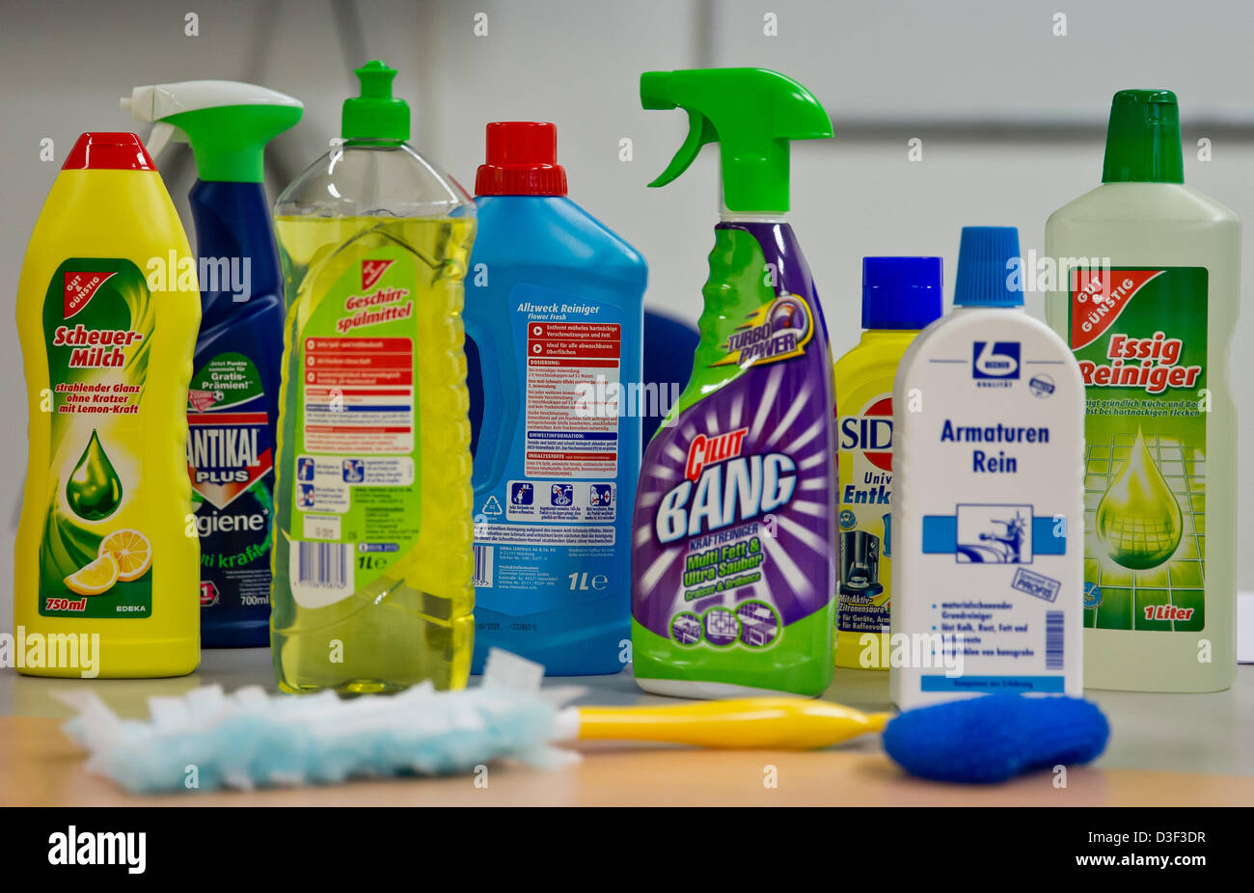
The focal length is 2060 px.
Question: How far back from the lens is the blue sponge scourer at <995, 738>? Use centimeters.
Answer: Approx. 78.8 centimeters.

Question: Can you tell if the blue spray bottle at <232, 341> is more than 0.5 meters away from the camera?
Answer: Yep.

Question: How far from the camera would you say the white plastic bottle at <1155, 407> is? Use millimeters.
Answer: Approx. 939 millimeters.

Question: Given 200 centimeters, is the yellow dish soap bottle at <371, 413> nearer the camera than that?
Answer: Yep.

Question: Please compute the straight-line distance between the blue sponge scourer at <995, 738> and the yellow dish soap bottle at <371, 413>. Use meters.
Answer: Approx. 0.295 meters.

